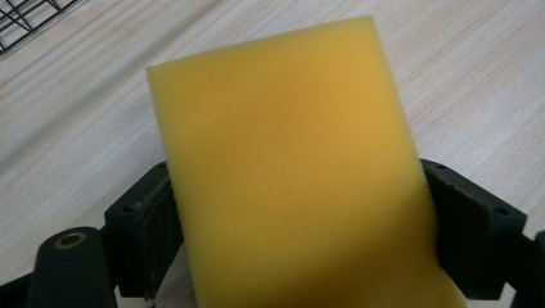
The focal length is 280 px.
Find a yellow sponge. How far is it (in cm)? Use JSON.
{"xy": [307, 214], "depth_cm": 7.4}
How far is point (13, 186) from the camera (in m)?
0.10
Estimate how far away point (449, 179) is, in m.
0.08
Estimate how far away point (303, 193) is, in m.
0.07
